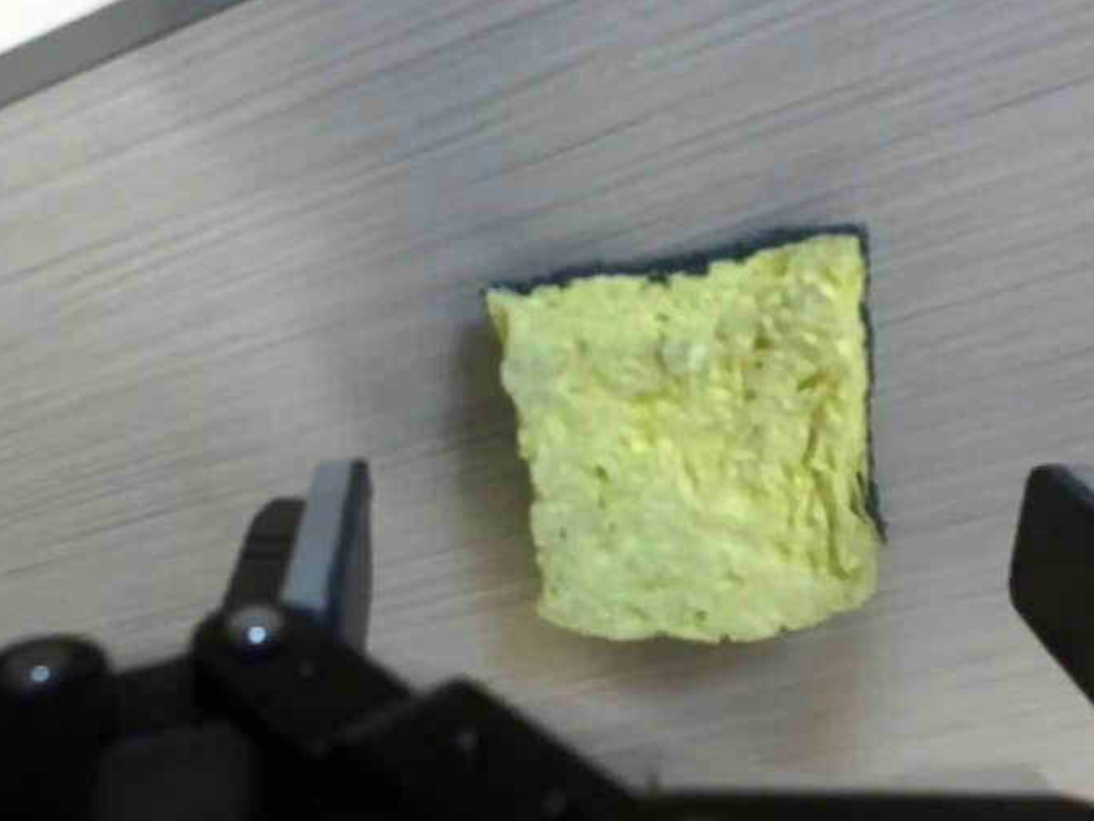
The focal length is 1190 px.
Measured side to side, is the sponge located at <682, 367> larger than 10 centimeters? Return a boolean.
False
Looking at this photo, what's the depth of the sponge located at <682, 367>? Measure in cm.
16.4
